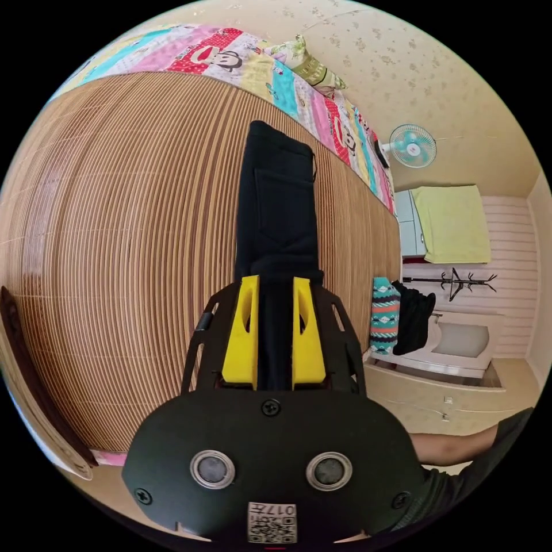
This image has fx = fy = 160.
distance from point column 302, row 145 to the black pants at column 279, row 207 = 176 mm
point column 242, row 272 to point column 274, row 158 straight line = 221 mm
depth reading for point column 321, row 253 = 429 mm
